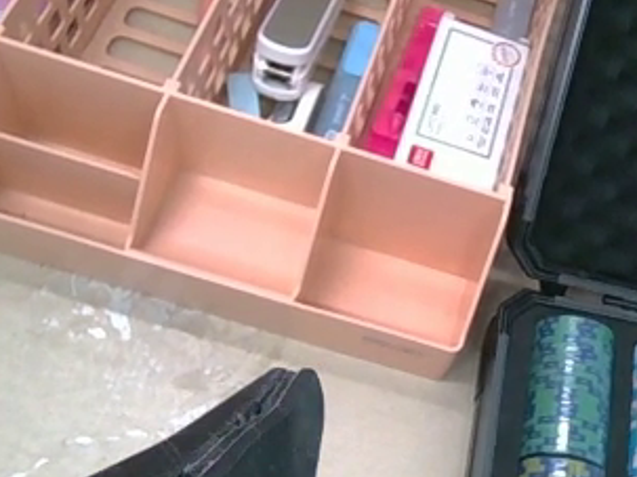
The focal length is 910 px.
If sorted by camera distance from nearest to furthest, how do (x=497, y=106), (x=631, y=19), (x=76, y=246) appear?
(x=631, y=19) < (x=76, y=246) < (x=497, y=106)

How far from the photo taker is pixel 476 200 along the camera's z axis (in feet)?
1.377

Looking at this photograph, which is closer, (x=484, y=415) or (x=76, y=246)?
(x=484, y=415)

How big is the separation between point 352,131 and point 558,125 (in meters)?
0.101

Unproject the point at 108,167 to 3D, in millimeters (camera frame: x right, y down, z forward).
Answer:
(-93, -33, 449)

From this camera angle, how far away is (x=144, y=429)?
17.65 inches

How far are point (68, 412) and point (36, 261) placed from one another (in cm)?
8.0

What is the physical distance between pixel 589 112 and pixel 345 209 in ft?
0.431

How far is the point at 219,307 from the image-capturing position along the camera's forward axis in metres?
0.467

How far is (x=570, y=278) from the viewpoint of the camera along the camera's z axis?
0.432m

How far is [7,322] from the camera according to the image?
0.470m

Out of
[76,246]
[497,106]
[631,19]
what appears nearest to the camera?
[631,19]

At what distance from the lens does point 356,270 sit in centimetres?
48.8

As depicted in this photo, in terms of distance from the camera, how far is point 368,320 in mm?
475

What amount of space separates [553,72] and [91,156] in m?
0.237

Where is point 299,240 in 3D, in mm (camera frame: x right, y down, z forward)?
(-7, 1, 472)

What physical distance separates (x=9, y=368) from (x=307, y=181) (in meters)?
0.161

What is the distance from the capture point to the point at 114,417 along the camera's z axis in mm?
451

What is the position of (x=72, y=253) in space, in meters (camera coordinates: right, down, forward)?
(-0.112, 0.007, 0.463)

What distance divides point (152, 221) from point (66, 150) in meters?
0.067

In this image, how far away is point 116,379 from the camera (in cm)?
45.9

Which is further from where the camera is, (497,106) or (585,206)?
(497,106)

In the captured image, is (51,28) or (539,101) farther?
(51,28)
